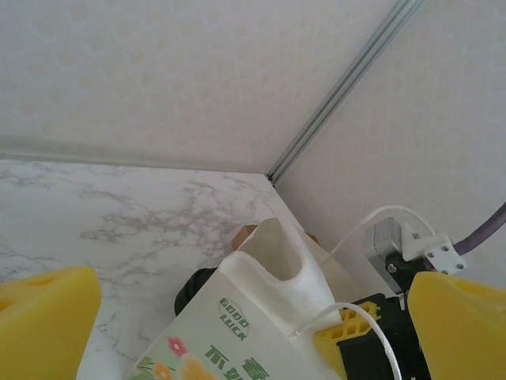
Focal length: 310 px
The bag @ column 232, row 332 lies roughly 17 cm from the fingertips.
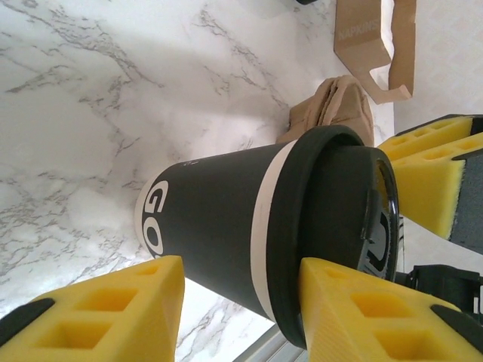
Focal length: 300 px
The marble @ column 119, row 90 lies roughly 12 cm from the fingertips.
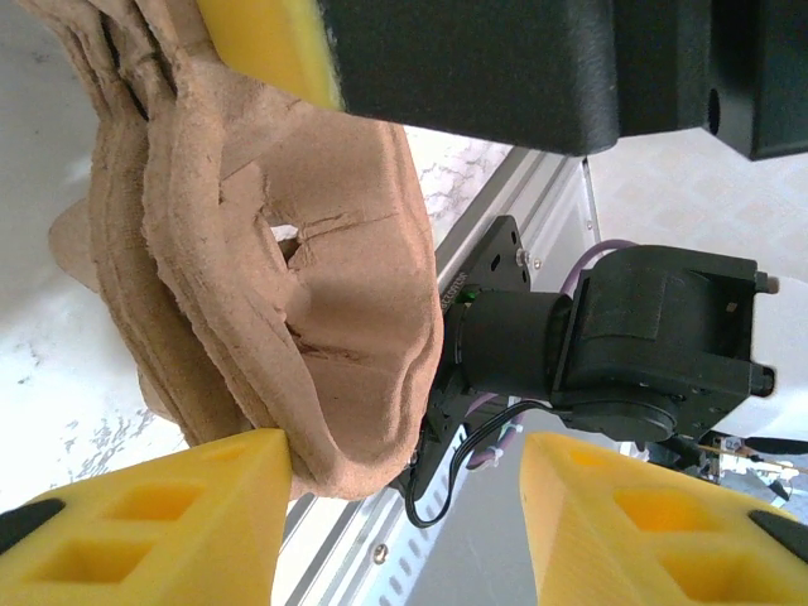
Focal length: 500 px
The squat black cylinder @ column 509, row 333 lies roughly 18 cm from the fingertips.
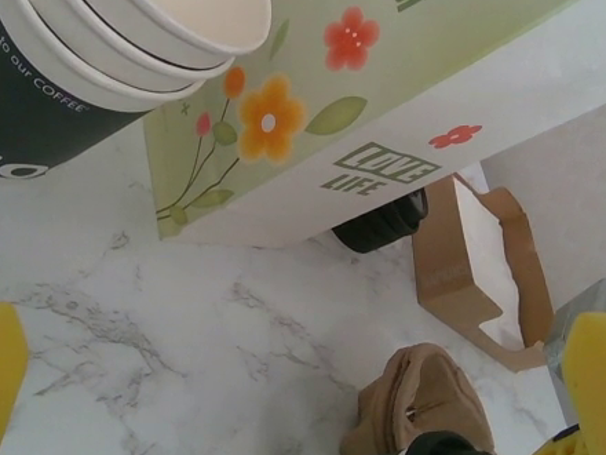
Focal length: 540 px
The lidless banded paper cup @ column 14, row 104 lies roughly 15 cm from the fingertips.
